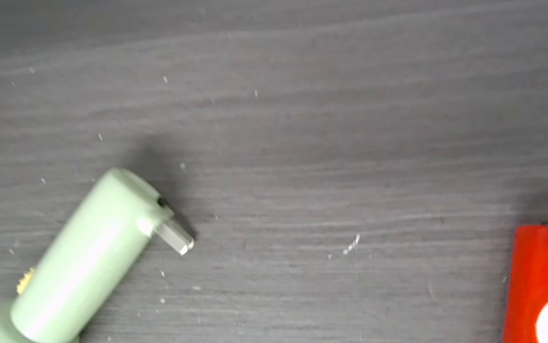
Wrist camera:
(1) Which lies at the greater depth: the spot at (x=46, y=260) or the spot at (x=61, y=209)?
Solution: the spot at (x=61, y=209)
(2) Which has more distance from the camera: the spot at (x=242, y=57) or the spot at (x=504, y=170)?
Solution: the spot at (x=242, y=57)
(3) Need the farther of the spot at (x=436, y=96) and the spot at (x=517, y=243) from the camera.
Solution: the spot at (x=436, y=96)
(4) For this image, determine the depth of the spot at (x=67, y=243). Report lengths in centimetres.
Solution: about 19.1 cm
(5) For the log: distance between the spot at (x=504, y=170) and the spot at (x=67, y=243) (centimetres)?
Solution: about 21.6 cm
